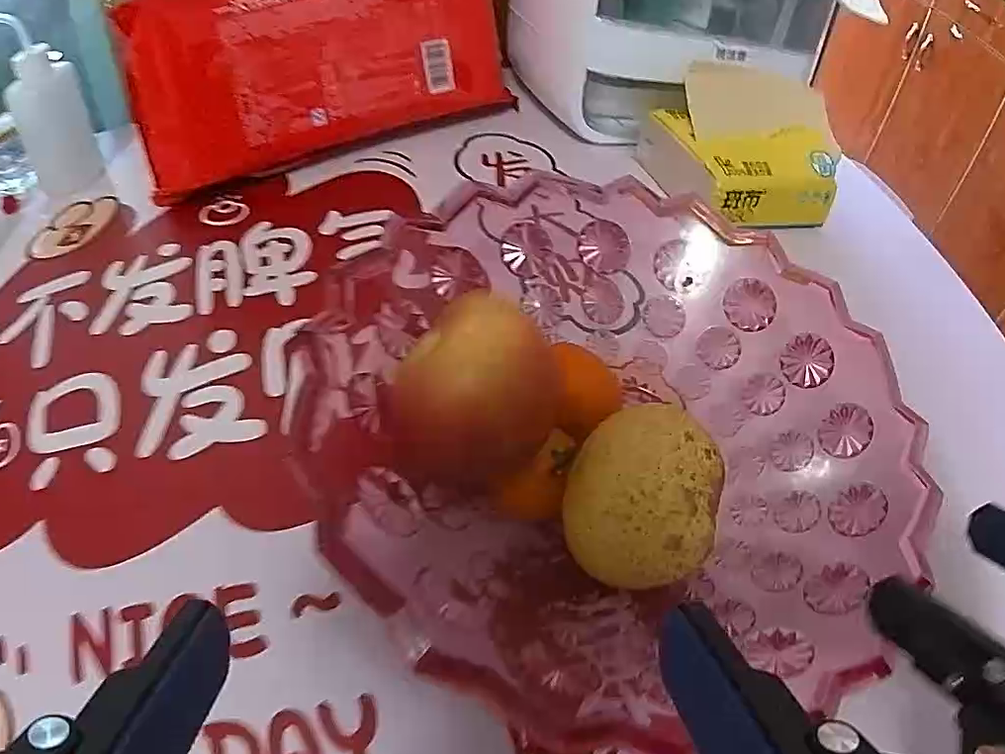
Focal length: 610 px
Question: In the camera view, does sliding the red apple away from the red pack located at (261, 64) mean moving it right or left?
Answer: Right

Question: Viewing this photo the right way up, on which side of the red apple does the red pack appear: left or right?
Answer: Left

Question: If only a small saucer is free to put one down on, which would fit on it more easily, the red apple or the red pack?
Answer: The red apple

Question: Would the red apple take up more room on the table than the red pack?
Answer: No

